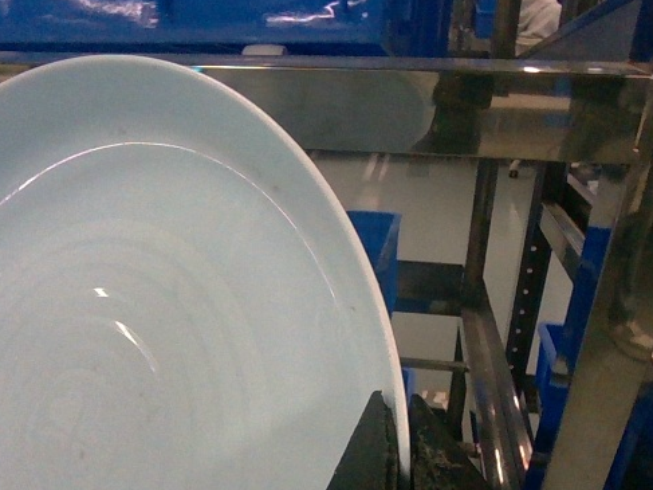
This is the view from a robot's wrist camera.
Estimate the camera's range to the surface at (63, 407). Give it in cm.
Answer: 13cm
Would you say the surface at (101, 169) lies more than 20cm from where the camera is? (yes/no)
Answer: no
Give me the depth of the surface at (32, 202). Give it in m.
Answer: 0.15m
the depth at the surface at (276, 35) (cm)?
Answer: 28cm
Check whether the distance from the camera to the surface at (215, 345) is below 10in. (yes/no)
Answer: yes
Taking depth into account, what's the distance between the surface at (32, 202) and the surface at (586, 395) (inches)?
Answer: 11in
